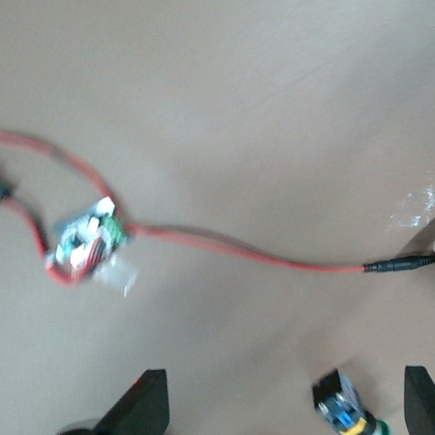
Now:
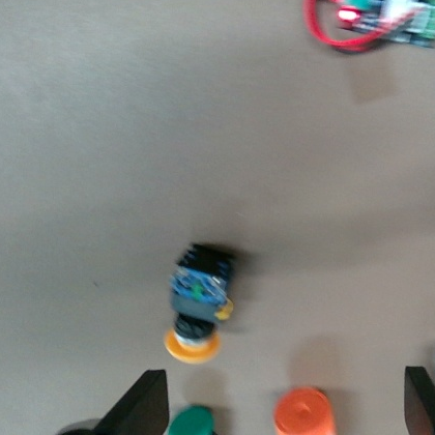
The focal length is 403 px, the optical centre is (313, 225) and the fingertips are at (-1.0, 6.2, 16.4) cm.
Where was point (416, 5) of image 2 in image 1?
[99, 230]
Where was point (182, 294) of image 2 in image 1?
out of view
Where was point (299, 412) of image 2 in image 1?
out of view
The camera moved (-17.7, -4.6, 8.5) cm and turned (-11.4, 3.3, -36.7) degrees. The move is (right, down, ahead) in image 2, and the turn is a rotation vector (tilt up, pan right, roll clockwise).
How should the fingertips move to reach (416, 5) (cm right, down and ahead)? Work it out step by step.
Match in image 1: (99, 230)
Lens distortion: small
Corrected for the turn = (99, 230) rotated by (11.4, -3.3, 36.7) degrees = (127, 4)
Disparity in x = 127 - 416 = -289 px
Pixels from centre = 127 - 313 = -186 px
Depth = (focal length * move right - pixels from centre * move ahead) / disparity = (403 * (-17.7) - (-186) * 8.5) / (-289) = (-7133.1 - (-1581)) / (-289) = -5552.1 / (-289) = 19.2 cm
Right of the camera ~ 5.0 cm
Down from the camera ~ -10.6 cm
Offset = (right, down, depth) - fingertips = (5.0, -10.6, 19.2) - (-1.0, 6.2, 16.4) = (6.0, -16.8, 2.8) cm
Between the fingers? no
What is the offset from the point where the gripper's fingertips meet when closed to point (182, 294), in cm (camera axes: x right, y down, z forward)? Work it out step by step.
Match in image 1: out of view, so can't triangulate
Depth ~ 26.8 cm
Right of the camera = (x - centre x) * depth / focal length = (182 - 313) * 26.8 / 403 = -8.7 cm
Down from the camera = (y - centre y) * depth / focal length = (294 - 225) * 26.8 / 403 = 4.6 cm
Offset = (right, down, depth) - fingertips = (-8.7, 4.6, 26.8) - (-1.0, 6.2, 16.4) = (-7.7, -1.6, 10.4) cm
Between the fingers? no
